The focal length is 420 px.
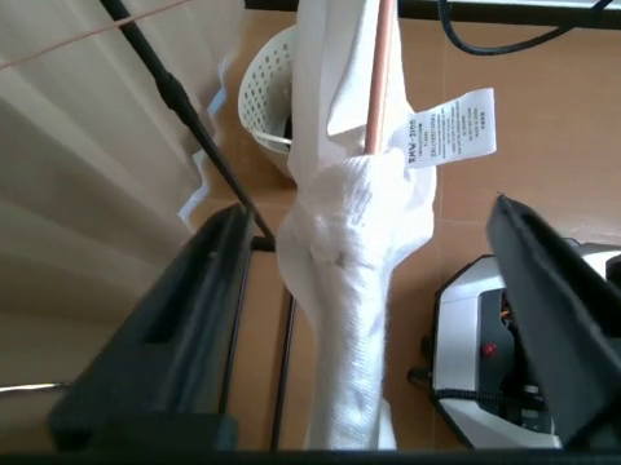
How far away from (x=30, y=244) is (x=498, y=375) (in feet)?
3.386

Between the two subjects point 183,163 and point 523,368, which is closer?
point 523,368

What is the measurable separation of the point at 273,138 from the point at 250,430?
32.47 inches

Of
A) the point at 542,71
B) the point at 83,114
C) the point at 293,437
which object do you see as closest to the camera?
the point at 83,114

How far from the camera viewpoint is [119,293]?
102.6 cm

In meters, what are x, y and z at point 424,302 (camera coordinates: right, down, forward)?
(0.355, 0.218, 1.276)

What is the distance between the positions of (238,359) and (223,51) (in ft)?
3.561

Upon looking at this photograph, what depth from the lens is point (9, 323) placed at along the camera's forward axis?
742 mm

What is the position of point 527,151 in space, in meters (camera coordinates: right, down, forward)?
(0.744, -0.278, 1.388)

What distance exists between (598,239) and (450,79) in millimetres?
750

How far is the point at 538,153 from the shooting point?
4.530ft

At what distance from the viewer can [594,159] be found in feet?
4.422

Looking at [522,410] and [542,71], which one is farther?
[542,71]

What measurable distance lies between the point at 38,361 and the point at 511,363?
1.017 metres

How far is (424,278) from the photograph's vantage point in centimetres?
129.9

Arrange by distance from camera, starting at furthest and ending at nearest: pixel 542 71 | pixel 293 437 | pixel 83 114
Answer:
pixel 542 71, pixel 293 437, pixel 83 114

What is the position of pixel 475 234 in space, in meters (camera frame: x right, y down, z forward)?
(0.535, 0.006, 1.325)

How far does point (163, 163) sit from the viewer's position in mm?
1229

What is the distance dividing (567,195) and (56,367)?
4.805 feet

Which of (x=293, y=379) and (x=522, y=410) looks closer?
(x=522, y=410)

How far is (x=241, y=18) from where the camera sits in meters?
1.678

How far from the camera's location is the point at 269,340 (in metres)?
1.296

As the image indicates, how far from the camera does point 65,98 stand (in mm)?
862
